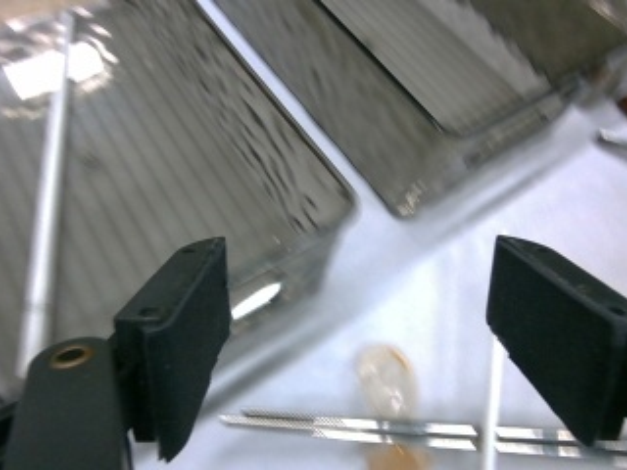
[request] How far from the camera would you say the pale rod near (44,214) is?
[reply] 218 millimeters
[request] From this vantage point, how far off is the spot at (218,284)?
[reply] 92 millimeters
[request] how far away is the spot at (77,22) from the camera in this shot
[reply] 289 millimeters
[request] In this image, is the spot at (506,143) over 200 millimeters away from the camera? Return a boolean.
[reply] true
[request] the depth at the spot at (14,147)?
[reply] 241 millimeters
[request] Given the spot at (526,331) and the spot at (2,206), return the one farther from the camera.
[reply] the spot at (2,206)
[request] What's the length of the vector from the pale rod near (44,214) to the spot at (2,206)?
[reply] 26 millimeters
